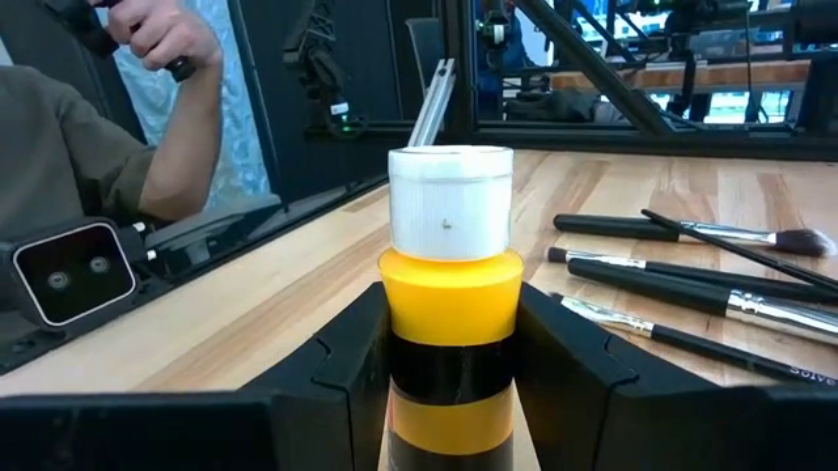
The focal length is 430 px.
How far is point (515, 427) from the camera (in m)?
0.144
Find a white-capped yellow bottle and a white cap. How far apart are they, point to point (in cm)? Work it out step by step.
White-capped yellow bottle: pixel (452, 268), depth ≈ 8.6 cm
White cap: pixel (449, 178), depth ≈ 8.1 cm
Gap in the image plane ≈ 1.7 cm
Depth gap = 8.6 − 8.1 = 0.5 cm
Total distance = √(gap in the image plane² + depth gap²) = √(1.7² + 0.5²) = 1.8 cm
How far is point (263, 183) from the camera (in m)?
2.841
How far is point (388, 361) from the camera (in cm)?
9.0
